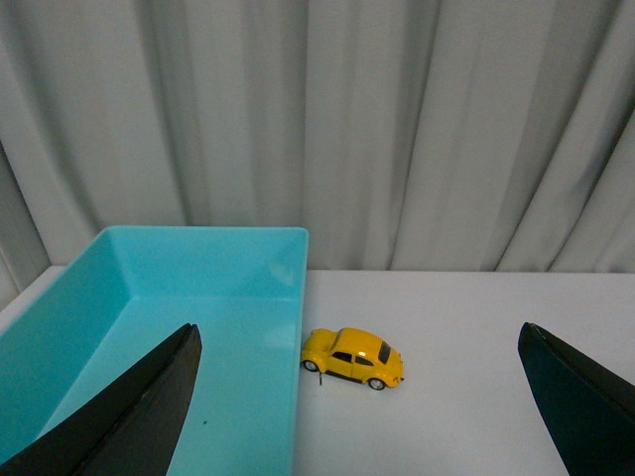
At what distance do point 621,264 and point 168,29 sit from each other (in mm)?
673

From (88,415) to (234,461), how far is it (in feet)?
1.003

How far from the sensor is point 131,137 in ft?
1.475

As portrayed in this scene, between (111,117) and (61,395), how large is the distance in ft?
0.968

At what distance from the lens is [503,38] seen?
0.394 metres

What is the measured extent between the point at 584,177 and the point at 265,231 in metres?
0.402

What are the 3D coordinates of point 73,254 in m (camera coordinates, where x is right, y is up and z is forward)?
(-0.345, -0.015, 0.558)

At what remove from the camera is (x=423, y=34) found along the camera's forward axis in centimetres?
40.7

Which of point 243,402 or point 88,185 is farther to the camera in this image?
point 88,185

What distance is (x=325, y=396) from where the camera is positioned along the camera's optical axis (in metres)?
0.392

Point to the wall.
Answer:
(300, 298)

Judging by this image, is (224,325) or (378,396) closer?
(378,396)

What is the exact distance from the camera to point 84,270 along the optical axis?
425 millimetres

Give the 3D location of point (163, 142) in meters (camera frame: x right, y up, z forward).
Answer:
(-0.176, 0.116, 0.450)

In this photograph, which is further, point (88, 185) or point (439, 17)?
point (88, 185)

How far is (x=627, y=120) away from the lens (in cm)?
45.3

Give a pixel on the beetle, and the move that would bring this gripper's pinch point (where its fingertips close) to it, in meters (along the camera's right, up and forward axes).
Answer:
[354,358], offset (0.028, -0.092, 0.289)

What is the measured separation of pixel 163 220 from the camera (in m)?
0.511

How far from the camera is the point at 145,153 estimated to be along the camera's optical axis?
46.0 cm
